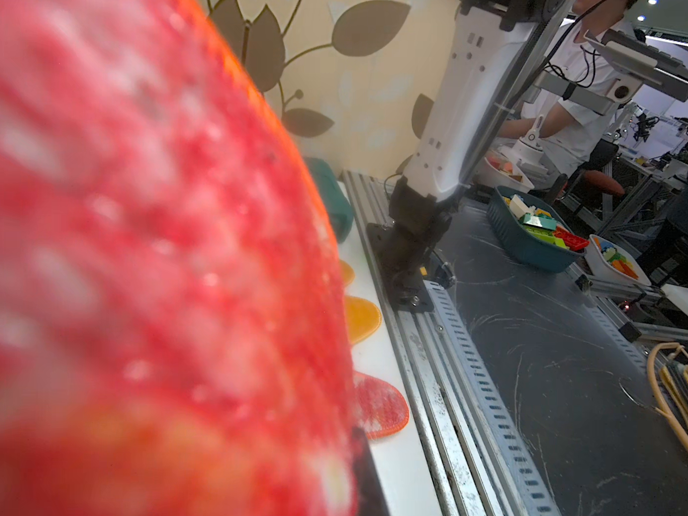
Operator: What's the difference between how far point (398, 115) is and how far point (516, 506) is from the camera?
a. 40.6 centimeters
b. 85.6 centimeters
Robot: a
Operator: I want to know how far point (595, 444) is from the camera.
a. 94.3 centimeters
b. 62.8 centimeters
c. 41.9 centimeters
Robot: c
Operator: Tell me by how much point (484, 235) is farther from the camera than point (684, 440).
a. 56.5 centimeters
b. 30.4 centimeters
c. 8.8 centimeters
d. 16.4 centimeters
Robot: b
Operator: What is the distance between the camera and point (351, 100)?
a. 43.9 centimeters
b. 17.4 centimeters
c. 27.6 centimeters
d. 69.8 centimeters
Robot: d
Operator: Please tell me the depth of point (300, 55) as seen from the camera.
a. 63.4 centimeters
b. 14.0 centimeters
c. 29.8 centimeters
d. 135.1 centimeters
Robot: a
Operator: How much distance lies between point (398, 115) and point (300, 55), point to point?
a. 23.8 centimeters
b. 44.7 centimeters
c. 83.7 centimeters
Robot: a
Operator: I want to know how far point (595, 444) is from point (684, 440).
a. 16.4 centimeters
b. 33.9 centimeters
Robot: a
